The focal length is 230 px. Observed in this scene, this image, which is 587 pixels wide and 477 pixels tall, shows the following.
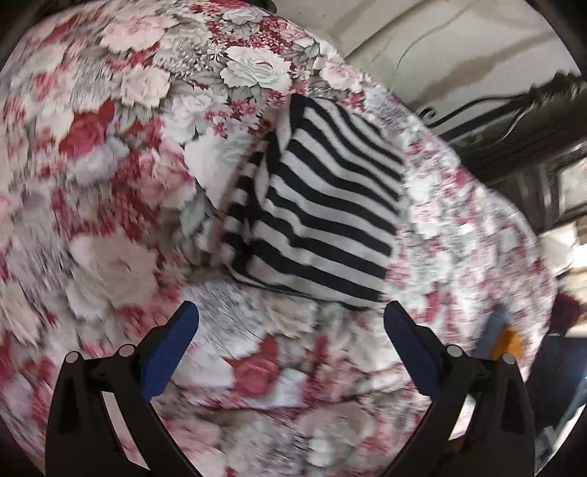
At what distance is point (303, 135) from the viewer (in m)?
0.206

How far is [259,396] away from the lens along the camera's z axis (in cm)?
20.2

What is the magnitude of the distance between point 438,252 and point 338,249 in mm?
267

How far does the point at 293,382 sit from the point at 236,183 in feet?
0.750

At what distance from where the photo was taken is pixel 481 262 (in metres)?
0.446

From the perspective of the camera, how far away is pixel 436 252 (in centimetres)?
36.0

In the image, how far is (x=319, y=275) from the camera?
0.212 m

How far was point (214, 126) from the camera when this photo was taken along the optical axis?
0.219 metres

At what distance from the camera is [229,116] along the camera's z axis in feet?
0.745

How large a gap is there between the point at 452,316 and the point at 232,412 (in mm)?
449

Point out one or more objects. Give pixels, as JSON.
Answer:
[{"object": "floral blanket", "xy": [110, 147]}]

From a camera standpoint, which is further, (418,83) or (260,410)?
(418,83)

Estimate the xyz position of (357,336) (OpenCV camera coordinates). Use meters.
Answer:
(0.082, 0.120, 0.271)

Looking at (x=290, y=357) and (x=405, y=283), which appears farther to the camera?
(x=405, y=283)

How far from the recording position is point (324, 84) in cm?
28.3

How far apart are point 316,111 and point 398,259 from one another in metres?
0.234

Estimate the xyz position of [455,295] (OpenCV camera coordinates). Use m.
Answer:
(0.348, 0.112, 0.392)

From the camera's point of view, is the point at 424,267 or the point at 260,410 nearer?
the point at 260,410
